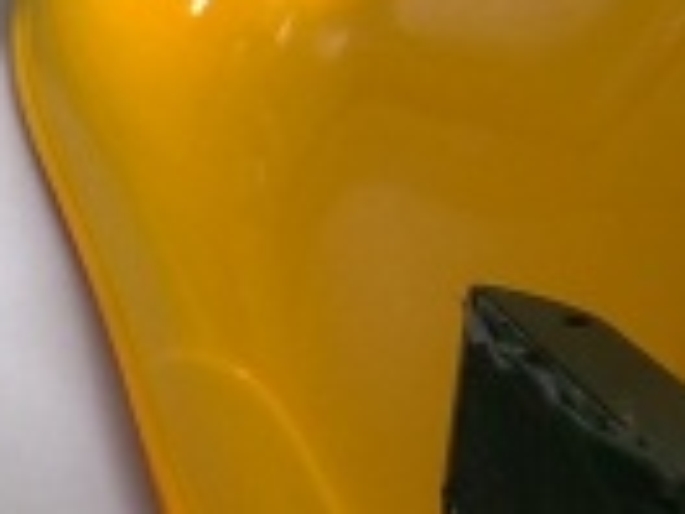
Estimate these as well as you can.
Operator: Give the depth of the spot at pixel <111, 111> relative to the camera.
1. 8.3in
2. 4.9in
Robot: 1.
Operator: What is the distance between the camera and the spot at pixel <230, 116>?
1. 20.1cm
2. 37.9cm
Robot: 1.
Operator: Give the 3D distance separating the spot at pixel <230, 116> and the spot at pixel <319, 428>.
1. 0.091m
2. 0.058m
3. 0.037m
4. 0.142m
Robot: 2.
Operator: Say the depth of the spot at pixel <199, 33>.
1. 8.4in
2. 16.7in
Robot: 1.
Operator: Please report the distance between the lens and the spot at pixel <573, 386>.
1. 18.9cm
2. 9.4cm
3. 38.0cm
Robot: 2.
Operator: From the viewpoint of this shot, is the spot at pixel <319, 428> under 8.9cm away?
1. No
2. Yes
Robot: 1.
